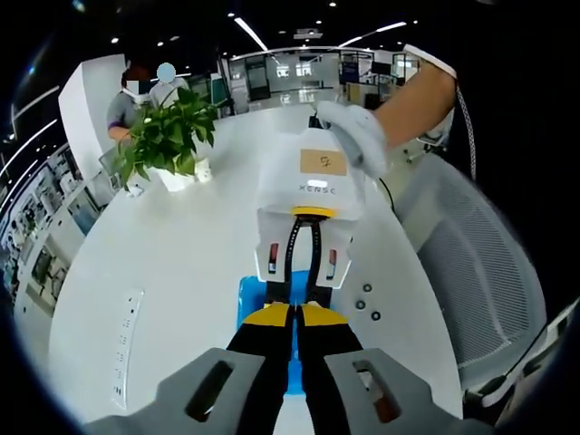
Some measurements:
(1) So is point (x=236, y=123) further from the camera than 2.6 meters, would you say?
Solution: No
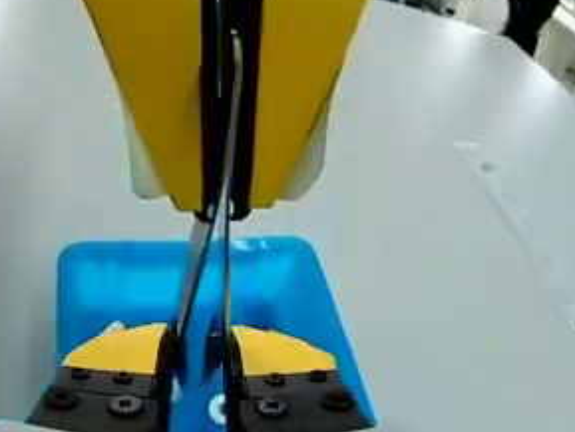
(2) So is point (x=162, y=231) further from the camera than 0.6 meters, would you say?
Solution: No
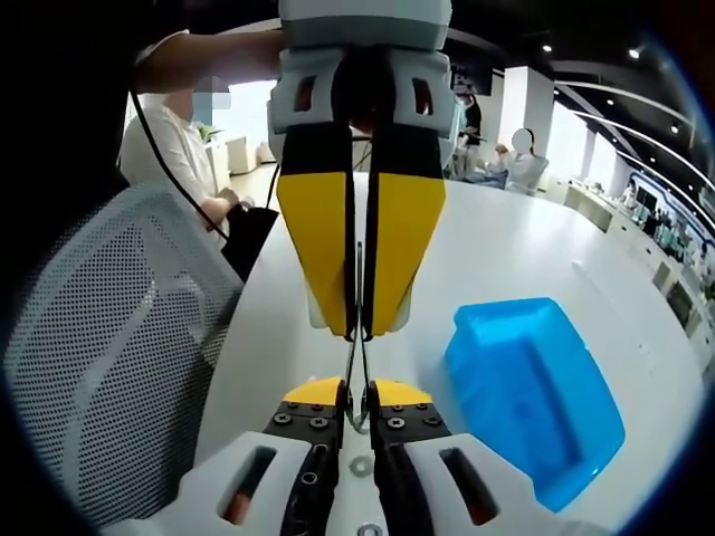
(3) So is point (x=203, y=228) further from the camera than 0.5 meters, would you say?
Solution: No
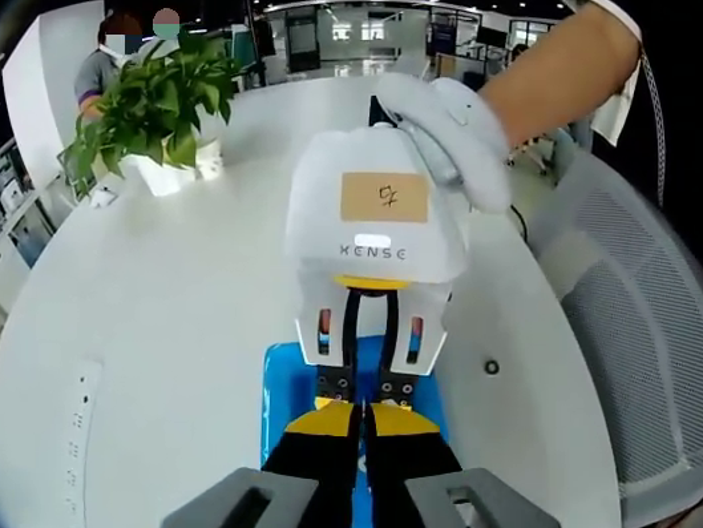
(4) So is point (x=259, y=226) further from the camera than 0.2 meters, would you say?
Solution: Yes
